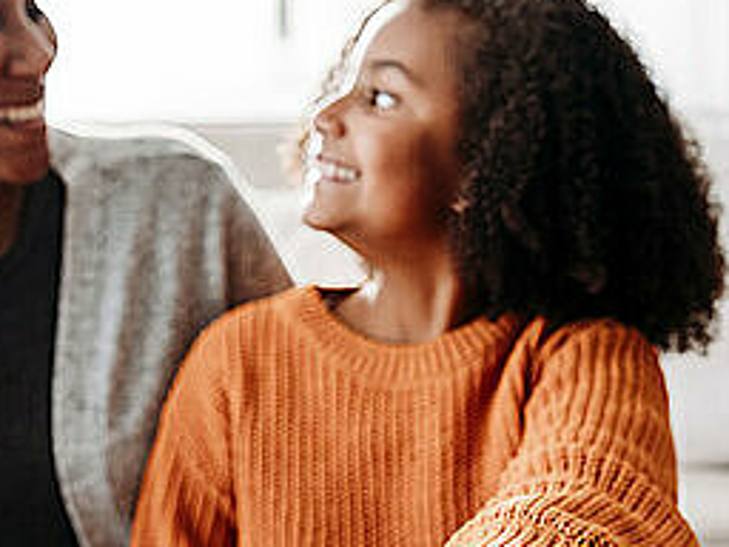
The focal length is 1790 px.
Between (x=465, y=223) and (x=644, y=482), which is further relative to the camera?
(x=465, y=223)

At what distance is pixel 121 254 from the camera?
4.63ft

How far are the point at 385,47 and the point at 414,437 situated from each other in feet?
0.94

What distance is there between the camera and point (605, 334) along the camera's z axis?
3.95 feet

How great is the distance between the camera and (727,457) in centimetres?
191

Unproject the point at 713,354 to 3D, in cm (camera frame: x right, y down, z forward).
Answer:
(37, 9, 195)

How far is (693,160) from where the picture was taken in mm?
1358

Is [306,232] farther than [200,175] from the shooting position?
Yes

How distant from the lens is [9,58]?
4.55 ft

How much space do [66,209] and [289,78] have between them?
3.53ft

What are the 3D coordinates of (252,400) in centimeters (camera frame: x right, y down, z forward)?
(-8, 9, 126)

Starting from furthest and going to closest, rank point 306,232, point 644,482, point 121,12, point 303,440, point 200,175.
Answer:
point 121,12, point 306,232, point 200,175, point 303,440, point 644,482

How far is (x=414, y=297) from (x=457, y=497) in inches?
6.2

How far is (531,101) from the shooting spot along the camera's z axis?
1.27 meters

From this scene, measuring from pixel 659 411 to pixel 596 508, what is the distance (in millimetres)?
222

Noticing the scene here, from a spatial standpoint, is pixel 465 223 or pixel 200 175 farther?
pixel 200 175

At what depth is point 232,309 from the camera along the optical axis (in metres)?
1.44

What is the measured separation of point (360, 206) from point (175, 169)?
259mm

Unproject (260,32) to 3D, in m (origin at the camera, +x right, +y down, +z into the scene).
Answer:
(-0.14, -0.33, 2.47)

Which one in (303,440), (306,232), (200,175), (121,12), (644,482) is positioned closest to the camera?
(644,482)

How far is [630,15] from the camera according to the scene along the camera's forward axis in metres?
2.50

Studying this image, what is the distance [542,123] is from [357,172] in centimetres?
13

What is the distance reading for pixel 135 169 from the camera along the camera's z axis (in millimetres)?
1464
